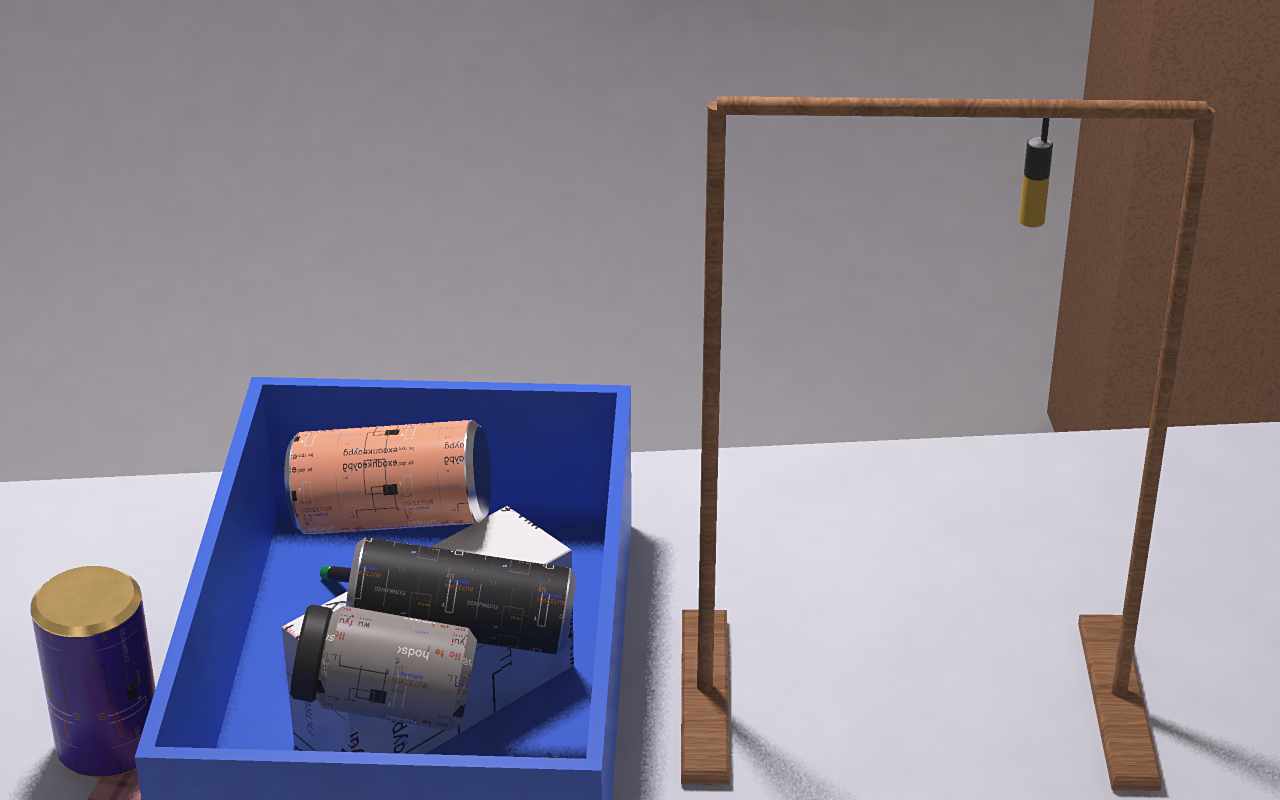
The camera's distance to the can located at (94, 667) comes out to 146 cm.
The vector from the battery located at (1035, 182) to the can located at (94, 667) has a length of 62 cm.
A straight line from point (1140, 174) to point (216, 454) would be 118 cm long.
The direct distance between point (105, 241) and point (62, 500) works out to 178 cm.
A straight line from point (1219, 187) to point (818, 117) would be 118 cm long.
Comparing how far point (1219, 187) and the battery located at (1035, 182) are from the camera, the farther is point (1219, 187).
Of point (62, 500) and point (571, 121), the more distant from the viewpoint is point (571, 121).
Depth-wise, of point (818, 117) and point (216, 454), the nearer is point (216, 454).
